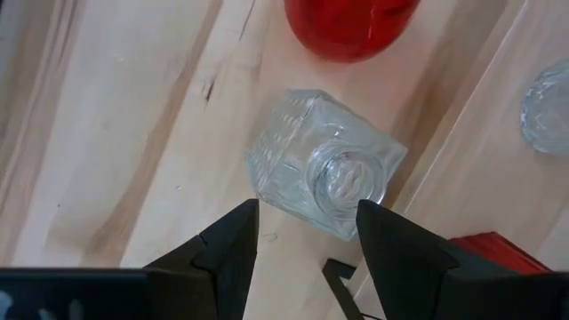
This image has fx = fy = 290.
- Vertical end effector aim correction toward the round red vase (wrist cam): up
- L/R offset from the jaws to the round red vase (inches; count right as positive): +0.7
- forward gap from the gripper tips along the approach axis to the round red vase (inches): 2.0
